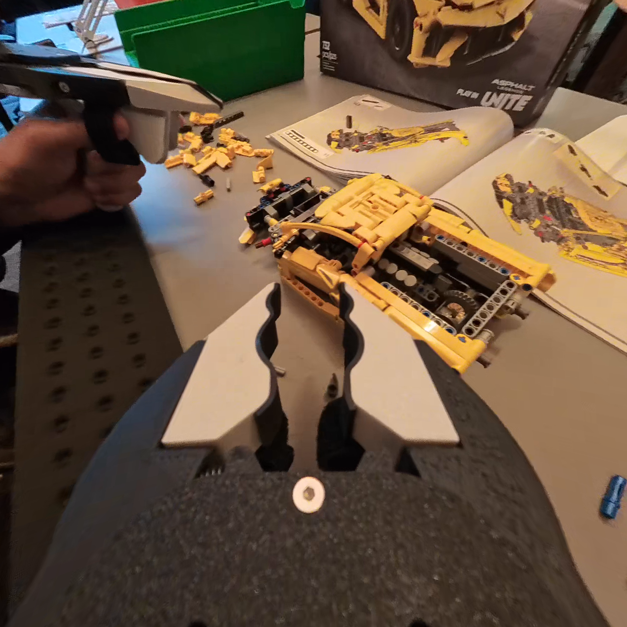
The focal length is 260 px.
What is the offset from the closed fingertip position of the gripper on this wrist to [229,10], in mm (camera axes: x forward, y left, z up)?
(371, 166, 588)

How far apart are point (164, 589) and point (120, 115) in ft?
0.936

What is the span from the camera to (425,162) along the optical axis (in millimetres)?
274

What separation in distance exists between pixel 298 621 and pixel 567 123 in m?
0.551

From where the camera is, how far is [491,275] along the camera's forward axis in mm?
182

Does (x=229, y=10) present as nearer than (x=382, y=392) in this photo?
No

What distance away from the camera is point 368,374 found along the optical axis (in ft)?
0.263

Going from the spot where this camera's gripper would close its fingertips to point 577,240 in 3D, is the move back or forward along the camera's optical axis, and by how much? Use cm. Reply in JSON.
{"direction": "forward", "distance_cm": 8.4}

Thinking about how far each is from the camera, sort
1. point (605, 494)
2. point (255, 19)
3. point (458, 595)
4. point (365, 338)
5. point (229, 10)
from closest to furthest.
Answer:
point (458, 595) < point (365, 338) < point (605, 494) < point (255, 19) < point (229, 10)

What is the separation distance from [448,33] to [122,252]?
48.6 cm

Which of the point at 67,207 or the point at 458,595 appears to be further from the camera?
the point at 67,207

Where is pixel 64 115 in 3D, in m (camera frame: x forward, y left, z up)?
(0.214, 0.203, 0.161)

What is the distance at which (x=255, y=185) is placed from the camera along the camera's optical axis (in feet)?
1.073

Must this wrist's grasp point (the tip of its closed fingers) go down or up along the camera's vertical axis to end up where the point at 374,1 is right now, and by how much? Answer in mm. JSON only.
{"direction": "up", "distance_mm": 440}

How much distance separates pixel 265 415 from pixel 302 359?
13.0 centimetres

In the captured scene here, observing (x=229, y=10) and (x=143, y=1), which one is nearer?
(x=229, y=10)

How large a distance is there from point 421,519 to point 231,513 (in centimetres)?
3.4

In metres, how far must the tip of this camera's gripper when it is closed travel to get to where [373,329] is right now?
0.062

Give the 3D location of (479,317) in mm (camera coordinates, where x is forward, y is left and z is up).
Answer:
(159, -100, -3)

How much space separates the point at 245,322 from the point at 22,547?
15.8 centimetres

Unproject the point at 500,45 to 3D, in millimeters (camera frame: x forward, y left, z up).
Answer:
(320, -227, 326)

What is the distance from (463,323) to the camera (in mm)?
186

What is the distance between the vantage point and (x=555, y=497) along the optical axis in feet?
0.474

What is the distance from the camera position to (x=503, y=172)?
25.2 cm

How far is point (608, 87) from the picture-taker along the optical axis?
1.503m

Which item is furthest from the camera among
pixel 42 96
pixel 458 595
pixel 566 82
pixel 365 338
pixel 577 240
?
pixel 566 82

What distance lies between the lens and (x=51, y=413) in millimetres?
162
